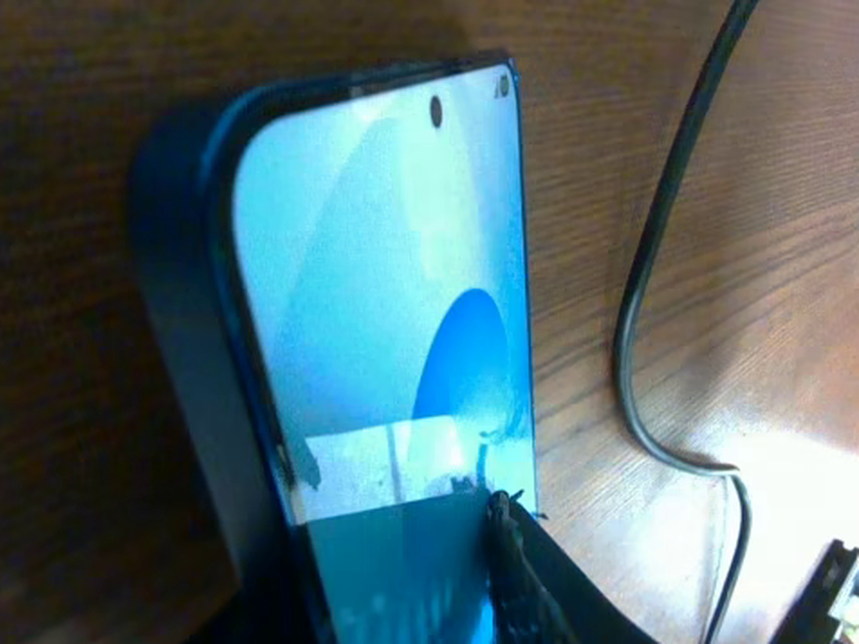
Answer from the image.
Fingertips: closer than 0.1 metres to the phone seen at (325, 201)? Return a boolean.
true

